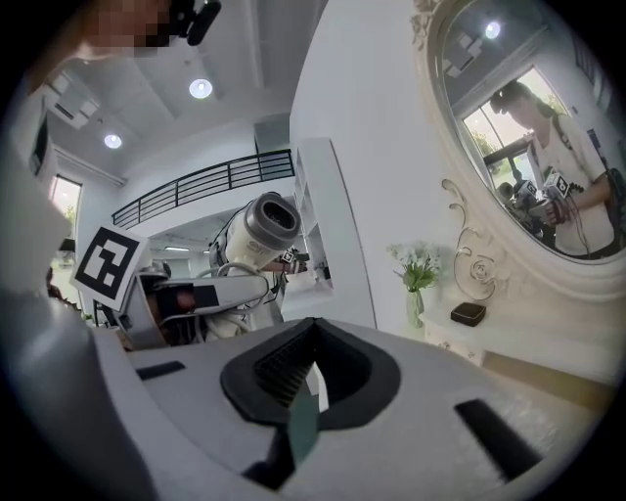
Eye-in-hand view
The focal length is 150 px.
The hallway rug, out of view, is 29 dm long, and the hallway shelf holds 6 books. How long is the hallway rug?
29 dm
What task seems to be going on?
Handling something with hand-held grippers
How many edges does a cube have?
12 edges
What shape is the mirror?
Oval
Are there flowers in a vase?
Yes, there are white flowers in a vase.
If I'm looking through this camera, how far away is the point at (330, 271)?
35.1 in
